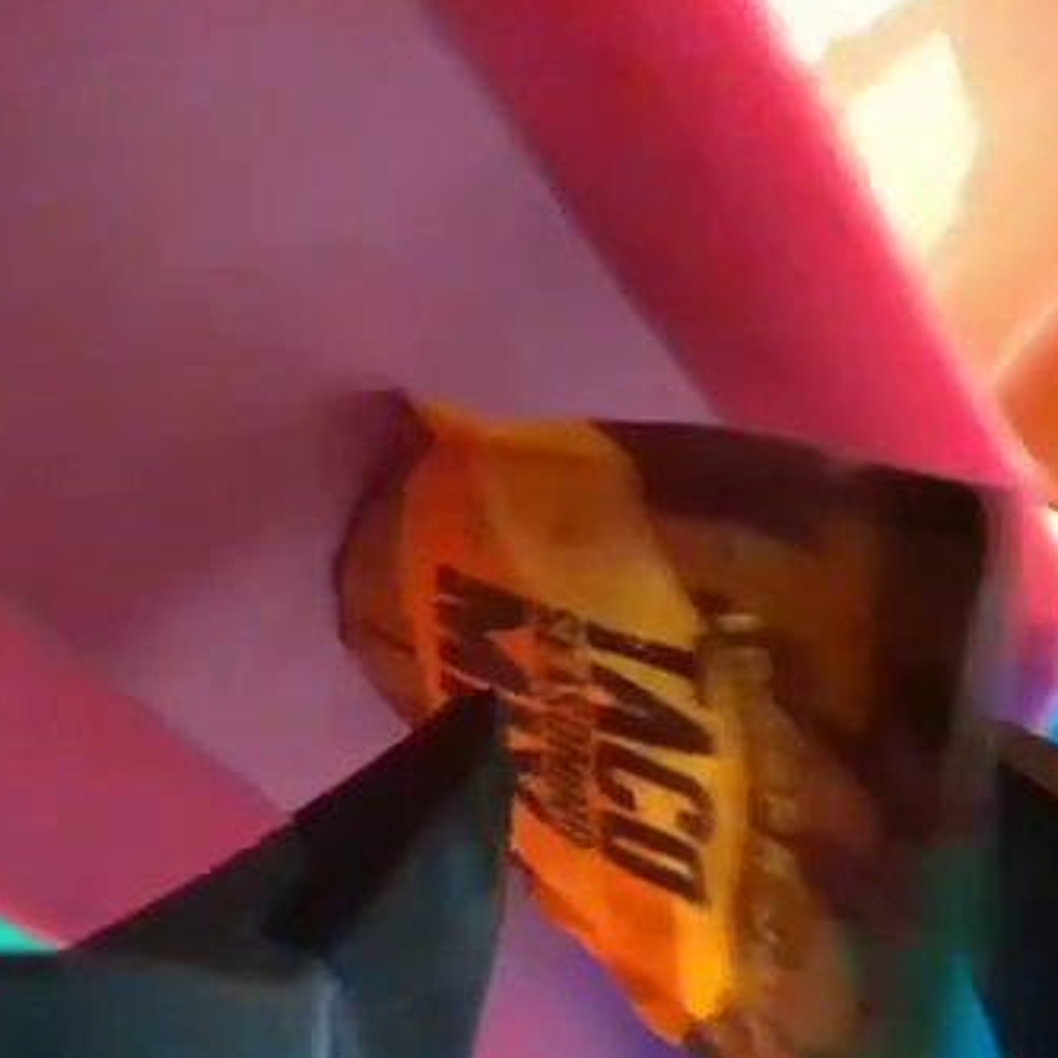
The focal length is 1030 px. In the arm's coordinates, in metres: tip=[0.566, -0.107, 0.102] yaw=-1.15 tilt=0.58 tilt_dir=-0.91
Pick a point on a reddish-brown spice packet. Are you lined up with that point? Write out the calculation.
Reddish-brown spice packet: at (678, 748)
Spot straight below the gripper: (429, 573)
Gap right in the image ≈ -0.006 m, ignoring height (the point only appears right of the landing spot because of the viewpoint)
Gap up in the image ≈ -0.001 m
Image right, in the arm's axes = (cos(yaw), sin(yaw)) = (cos(-1.15), sin(-1.15)) = (0.408, -0.913)
Image up, in the arm's axes = (-sin(yaw), cos(yaw)) = (0.913, 0.408)
Move = gap right * image right + gap up * image up = -0.006 * (0.408, -0.913) + (-0.001) * (0.913, 0.408) = (-0.003, 0.005) m
Target = tip + move = (0.566, -0.107) + (-0.003, 0.005) = (0.563, -0.102) m
Distance to move = sqrt((-0.003)^2 + 0.005^2) = 0.006 m
Lined up (within 0.02 m)? 0.006 < 0.02, so yes
